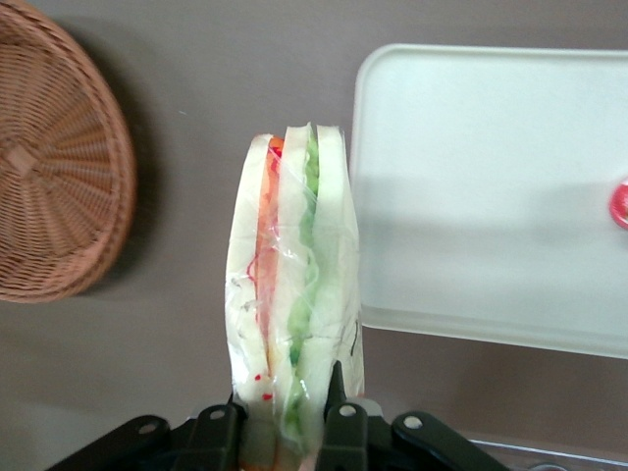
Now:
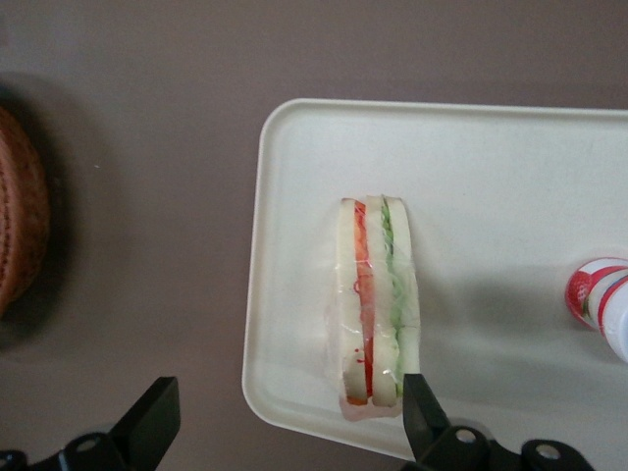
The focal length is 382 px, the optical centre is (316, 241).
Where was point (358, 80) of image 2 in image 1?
[445, 26]
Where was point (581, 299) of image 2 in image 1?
[625, 205]
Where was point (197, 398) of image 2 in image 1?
hidden
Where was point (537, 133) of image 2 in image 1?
[598, 72]
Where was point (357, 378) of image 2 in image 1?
moved
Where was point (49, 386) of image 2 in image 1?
[146, 319]
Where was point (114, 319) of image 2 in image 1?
[209, 254]
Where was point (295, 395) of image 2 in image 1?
[384, 302]
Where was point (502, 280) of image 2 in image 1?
[560, 195]
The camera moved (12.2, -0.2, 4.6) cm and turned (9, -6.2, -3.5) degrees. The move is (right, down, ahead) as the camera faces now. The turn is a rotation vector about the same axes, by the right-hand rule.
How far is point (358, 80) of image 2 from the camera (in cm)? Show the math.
Same point in image 1: (445, 26)
Lens distortion: small
With the camera's turn undone = (445, 26) rotated by (-9, 6.2, 3.5) degrees = (493, 101)
Shift in x = 493 - 358 = 135 px
Pixels from centre = 493 - 316 = 177 px
Depth = (focal length · move right - pixels from centre · move ahead) / shift = (382 · 12.2 - 177 · 4.6) / 135 = (4660.4 - 814.2) / 135 = 3846.2 / 135 = 28.5 cm
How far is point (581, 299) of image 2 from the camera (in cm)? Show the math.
Same point in image 1: (625, 205)
Lens distortion: small
With the camera's turn undone = (625, 205) rotated by (-9, 6.2, 3.5) degrees = (701, 287)
Shift in x = 701 - 581 = 120 px
Pixels from centre = 701 - 316 = 385 px
Depth = (focal length · move right - pixels from centre · move ahead) / shift = (382 · 12.2 - 385 · 4.6) / 120 = (4660.4 - 1771) / 120 = 2889.4 / 120 = 24.1 cm
